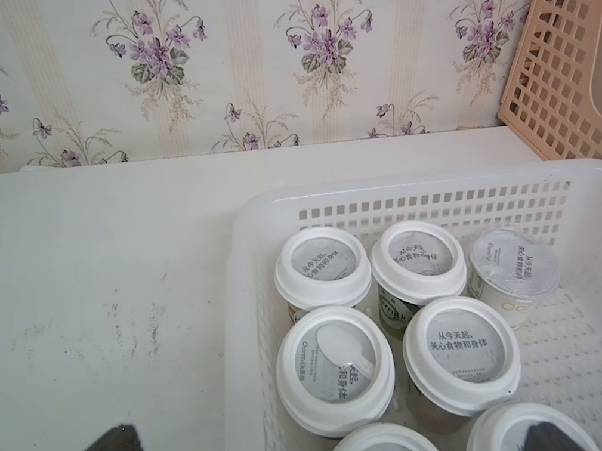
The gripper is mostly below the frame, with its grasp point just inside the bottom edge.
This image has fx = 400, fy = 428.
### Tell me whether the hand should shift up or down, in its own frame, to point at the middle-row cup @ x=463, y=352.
Move the gripper down.

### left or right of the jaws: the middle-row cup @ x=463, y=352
My answer: right.

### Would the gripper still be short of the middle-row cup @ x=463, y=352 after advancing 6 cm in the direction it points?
yep

